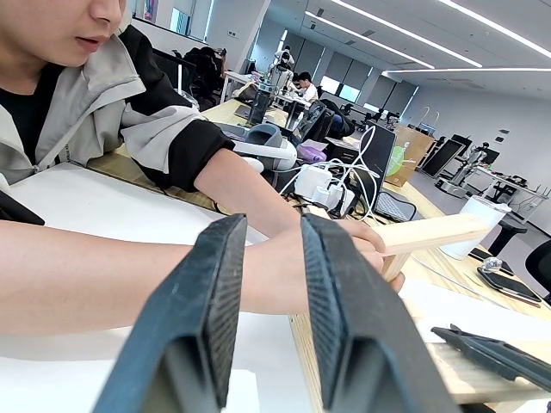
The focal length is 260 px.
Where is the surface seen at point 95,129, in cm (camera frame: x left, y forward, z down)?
(31.8, 46.7, -14.8)

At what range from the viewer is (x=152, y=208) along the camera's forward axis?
453 mm

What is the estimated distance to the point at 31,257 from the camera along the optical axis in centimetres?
19.7

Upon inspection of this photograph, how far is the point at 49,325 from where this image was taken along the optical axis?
205 mm

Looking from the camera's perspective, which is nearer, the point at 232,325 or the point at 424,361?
the point at 424,361

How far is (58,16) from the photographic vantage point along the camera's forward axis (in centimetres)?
28.4

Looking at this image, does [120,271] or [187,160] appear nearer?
[120,271]

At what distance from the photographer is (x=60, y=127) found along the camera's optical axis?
40.5cm

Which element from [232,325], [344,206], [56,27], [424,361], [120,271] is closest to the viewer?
[424,361]

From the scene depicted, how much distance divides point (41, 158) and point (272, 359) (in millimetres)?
471

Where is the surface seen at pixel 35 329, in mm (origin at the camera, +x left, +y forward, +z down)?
(188, 204, 92)

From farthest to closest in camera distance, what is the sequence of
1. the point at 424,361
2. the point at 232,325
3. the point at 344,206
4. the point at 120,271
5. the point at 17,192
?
the point at 344,206
the point at 17,192
the point at 120,271
the point at 232,325
the point at 424,361

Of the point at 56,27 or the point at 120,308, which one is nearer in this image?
the point at 120,308

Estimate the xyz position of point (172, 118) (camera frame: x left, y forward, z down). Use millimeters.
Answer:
(169, 437, -158)

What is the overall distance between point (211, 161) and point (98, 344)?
0.937 ft

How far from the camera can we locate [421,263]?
643mm

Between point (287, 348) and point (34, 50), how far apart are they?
475 mm

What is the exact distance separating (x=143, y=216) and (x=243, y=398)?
1.008 feet

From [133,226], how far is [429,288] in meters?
0.57

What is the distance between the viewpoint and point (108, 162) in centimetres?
53.3

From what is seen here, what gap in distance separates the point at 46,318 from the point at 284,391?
22.4 cm

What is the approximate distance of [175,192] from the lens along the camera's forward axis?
526 mm

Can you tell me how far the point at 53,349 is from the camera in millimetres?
231
